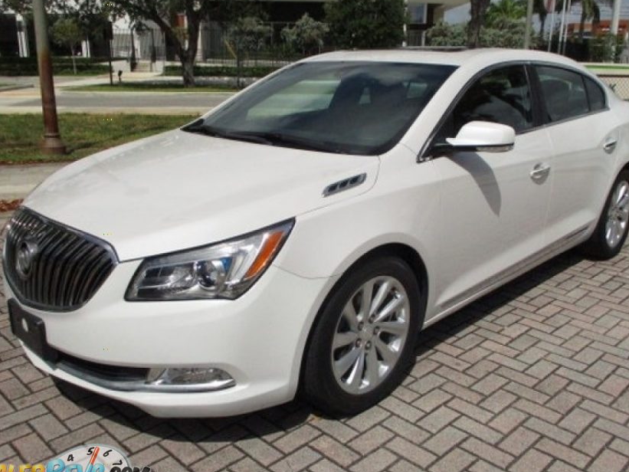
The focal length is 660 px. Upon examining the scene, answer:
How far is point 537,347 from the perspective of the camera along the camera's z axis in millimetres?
3995

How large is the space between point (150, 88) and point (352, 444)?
2641 centimetres

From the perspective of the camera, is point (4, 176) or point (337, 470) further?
point (4, 176)

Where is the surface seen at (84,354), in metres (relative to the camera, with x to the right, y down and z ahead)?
(-0.94, 0.48, 2.67)

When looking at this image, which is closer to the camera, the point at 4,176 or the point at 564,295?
the point at 564,295

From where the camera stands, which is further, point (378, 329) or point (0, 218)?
point (0, 218)

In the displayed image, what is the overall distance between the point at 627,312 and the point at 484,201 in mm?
1692

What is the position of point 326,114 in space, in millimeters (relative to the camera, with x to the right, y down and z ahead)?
(72, -708, 3830)

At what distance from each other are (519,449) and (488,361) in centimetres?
87

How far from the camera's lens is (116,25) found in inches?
1750

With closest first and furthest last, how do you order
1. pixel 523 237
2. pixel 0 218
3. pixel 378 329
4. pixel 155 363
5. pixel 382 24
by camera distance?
pixel 155 363
pixel 378 329
pixel 523 237
pixel 0 218
pixel 382 24

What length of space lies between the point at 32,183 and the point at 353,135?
5.50 m

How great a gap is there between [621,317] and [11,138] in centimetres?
1052

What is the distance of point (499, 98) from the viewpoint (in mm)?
3985

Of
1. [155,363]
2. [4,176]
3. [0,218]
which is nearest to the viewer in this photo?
[155,363]

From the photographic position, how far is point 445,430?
310cm

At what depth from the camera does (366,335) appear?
3.10m

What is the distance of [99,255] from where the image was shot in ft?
8.62

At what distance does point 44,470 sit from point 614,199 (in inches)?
180

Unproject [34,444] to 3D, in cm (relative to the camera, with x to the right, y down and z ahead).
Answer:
(-126, 94, 295)

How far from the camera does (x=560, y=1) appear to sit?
161 feet

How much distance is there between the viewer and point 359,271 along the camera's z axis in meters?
2.94

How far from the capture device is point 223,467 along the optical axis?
281cm
